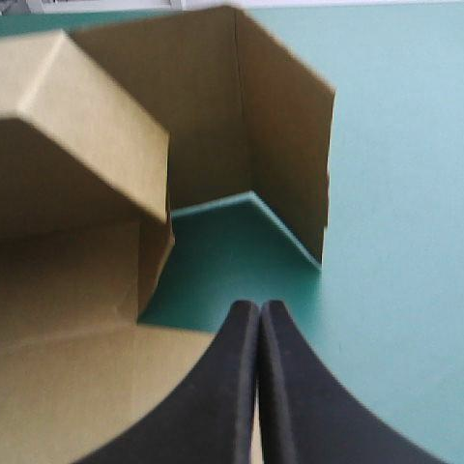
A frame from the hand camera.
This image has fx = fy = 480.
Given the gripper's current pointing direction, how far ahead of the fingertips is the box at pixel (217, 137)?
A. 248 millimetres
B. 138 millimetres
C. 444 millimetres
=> A. 248 millimetres
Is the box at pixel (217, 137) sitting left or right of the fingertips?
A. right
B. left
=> B. left
